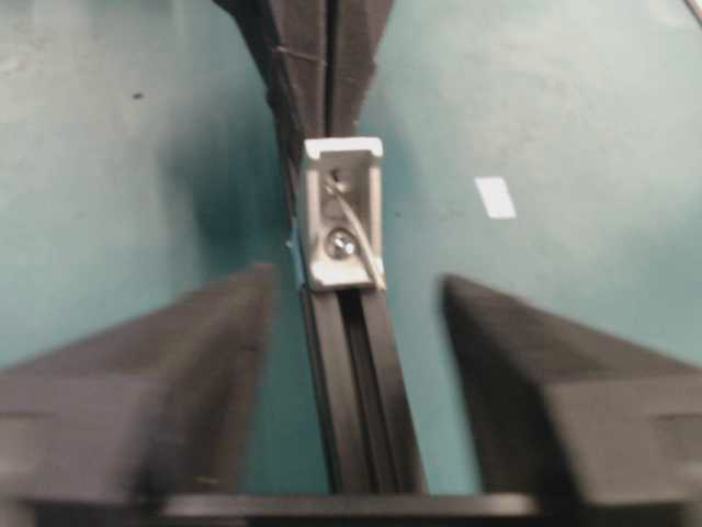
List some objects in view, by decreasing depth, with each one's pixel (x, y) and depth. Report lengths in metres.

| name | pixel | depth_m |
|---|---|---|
| white paper piece | [498, 203] | 0.249 |
| silver metal bracket | [339, 212] | 0.184 |

